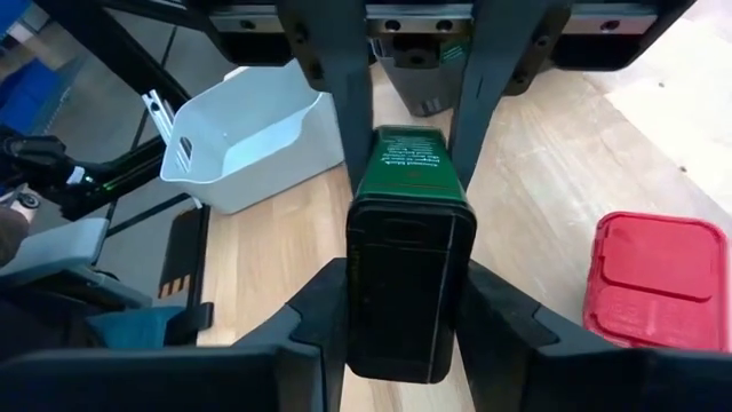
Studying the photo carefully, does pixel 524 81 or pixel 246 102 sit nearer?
pixel 524 81

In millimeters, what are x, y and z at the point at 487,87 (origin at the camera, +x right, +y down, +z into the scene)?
(40, -40, 122)

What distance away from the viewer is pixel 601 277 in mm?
165

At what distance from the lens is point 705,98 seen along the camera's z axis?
10.71 inches

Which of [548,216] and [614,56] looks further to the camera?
[548,216]

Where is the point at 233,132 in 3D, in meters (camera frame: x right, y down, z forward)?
(-0.175, -0.099, 0.482)

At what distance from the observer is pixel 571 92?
1.064 feet

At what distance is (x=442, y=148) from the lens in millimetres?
127

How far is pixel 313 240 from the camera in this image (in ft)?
1.159

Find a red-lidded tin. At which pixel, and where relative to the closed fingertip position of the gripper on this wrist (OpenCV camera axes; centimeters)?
(655, 278), offset (11.1, 1.1, 4.5)

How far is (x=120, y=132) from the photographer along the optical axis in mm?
2754

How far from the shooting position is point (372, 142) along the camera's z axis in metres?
0.130

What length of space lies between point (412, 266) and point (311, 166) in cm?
31.0

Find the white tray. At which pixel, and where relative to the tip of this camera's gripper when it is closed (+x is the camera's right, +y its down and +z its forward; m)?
[247,149], offset (-0.166, -0.094, 0.370)

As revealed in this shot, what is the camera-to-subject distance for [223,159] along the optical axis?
48.4cm

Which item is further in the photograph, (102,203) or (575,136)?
(102,203)

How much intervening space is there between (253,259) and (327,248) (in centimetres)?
8.6

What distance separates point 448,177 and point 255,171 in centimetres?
30.8

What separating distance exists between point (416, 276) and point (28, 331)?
797 mm
